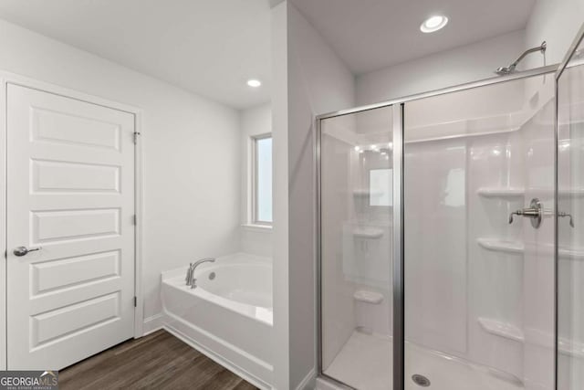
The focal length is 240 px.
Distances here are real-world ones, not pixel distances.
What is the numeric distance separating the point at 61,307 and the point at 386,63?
131 inches

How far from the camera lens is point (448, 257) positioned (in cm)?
160

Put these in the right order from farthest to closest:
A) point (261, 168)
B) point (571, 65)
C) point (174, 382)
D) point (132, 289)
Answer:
1. point (261, 168)
2. point (132, 289)
3. point (174, 382)
4. point (571, 65)

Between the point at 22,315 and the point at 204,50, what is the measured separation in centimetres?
232

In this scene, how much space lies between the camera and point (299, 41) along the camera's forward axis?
1.57m

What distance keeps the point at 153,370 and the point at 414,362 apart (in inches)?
72.4

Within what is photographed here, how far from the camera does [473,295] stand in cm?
154

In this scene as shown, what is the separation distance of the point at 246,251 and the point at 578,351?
299 centimetres

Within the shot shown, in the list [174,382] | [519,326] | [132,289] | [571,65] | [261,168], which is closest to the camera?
[571,65]

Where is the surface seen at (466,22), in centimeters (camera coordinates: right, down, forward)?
(120, -118, 166)

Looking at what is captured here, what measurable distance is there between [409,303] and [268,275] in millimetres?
1729

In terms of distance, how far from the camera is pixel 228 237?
10.5ft

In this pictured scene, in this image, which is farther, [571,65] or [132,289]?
[132,289]

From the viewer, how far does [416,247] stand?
1585 mm

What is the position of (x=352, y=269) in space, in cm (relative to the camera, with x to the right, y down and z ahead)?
(44, 54, 174)

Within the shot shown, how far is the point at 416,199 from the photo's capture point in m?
1.53

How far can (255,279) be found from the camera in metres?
2.96

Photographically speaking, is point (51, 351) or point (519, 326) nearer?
point (519, 326)

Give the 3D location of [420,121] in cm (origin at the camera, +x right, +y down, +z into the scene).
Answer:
(79, -45, 149)

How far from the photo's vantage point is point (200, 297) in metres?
2.07

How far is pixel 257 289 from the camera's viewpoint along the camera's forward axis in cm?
296

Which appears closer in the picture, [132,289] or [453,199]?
[453,199]

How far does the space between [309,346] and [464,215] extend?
133 centimetres
